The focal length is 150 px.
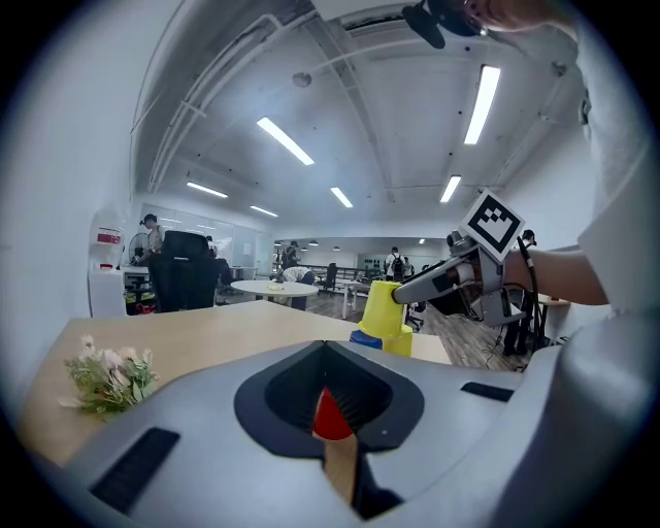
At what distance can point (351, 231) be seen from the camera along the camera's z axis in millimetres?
5512

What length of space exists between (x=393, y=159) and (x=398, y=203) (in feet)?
6.866

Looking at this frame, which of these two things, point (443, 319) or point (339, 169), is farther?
point (339, 169)

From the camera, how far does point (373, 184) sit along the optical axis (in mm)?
4252

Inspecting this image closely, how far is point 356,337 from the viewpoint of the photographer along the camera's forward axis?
0.678ft

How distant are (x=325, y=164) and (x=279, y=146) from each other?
1202 millimetres

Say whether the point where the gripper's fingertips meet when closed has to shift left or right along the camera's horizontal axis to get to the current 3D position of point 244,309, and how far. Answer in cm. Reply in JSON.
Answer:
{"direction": "left", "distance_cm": 43.8}

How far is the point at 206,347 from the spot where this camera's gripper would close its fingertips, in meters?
0.461

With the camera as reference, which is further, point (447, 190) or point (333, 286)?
point (333, 286)

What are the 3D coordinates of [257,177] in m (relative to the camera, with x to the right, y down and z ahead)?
(-2.209, -2.733, 4.331)

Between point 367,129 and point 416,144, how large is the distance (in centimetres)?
107.5

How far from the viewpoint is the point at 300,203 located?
19.933 feet

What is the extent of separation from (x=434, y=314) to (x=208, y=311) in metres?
4.434

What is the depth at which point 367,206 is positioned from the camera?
5.230 m

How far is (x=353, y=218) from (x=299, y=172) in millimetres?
2431

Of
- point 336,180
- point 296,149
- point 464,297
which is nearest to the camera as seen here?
point 464,297

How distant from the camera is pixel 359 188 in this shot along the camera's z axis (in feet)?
15.225

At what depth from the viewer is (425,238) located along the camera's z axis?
4.488 meters

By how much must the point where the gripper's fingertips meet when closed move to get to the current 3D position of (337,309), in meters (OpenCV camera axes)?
(0.253, 1.064, 3.541)

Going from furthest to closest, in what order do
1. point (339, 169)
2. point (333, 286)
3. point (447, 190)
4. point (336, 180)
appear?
point (333, 286)
point (336, 180)
point (339, 169)
point (447, 190)

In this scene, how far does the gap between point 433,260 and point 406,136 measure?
13.927 feet

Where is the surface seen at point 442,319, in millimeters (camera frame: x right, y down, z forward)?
(2641, 1267, 2946)

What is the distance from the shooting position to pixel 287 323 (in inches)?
24.90

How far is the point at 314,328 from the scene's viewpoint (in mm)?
606

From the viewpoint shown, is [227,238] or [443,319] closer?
[443,319]

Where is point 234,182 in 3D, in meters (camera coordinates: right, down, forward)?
(-2.973, -2.641, 4.243)

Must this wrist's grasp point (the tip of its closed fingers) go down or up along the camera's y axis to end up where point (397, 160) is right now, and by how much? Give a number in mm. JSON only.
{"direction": "up", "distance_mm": 2374}
